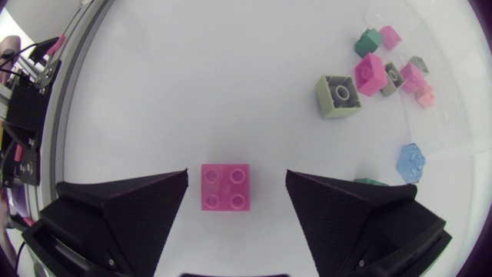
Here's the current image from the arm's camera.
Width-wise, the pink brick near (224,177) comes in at thirty millimetres.
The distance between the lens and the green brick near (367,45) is one hundred thirty-nine millimetres.
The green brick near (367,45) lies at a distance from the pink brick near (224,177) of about two hundred millimetres.
